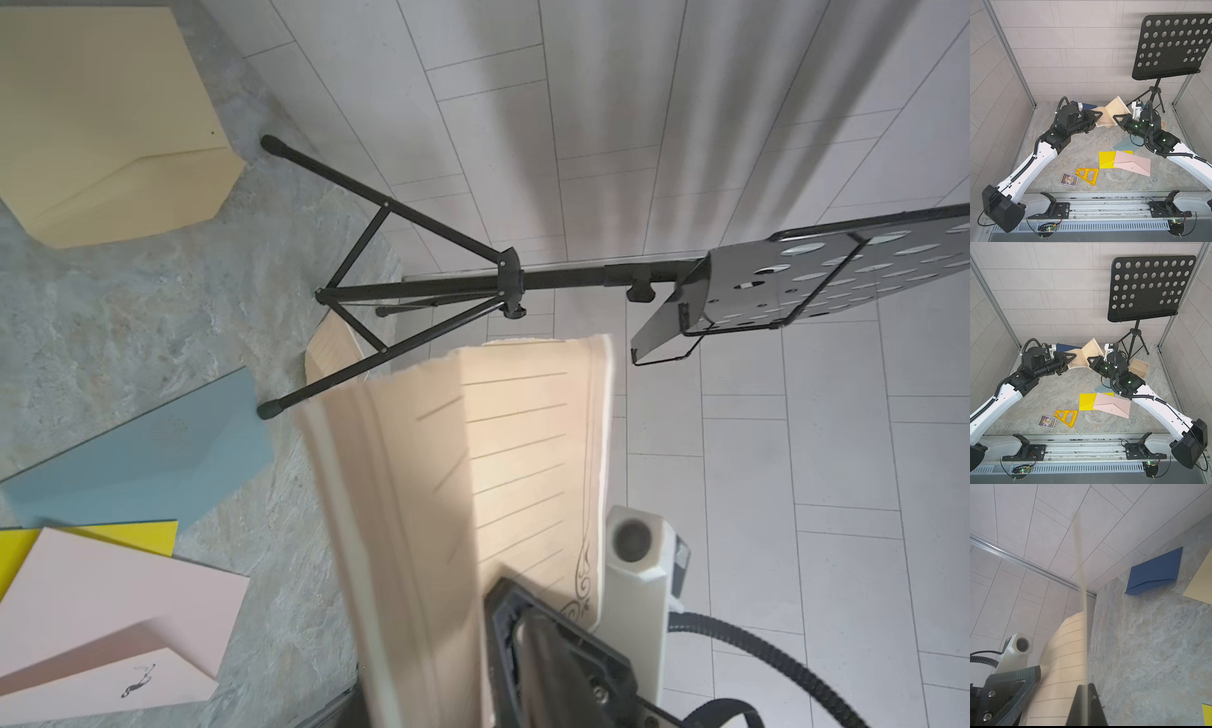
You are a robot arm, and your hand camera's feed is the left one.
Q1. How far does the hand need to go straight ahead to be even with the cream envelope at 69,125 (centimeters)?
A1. 29.2 centimeters

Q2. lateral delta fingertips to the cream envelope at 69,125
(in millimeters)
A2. left: 294 millimeters

